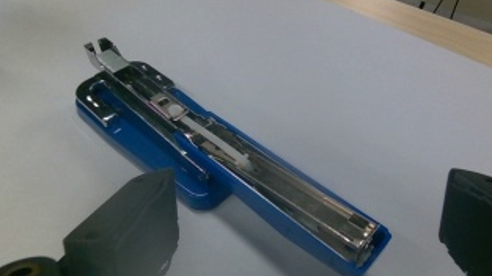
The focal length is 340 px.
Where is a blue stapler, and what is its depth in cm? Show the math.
Position in the image: (168, 134)
Opposite edges: (193, 207), (244, 133)
Span in pixels = √((244 - 193)² + (207 - 133)²) = 90 px
True span ≈ 4.7 cm
Depth = focal length × true span / span in pixels = 340 × 4.7 / 90 = 17.8 cm
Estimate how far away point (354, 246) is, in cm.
12.7
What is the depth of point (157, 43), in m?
0.290
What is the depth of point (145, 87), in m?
0.200
